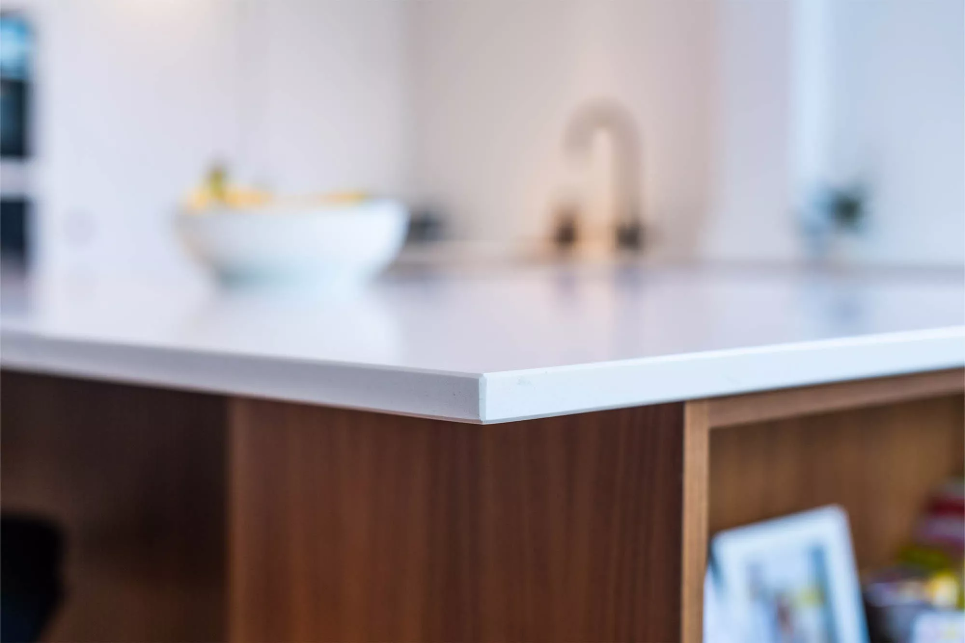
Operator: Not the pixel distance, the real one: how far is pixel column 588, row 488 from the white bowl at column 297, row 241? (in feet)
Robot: 2.6 feet
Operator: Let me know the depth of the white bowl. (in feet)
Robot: 7.4 feet
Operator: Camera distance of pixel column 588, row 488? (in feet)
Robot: 5.2 feet
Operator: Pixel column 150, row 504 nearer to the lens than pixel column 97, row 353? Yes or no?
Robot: no
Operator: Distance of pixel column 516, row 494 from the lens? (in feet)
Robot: 5.4 feet
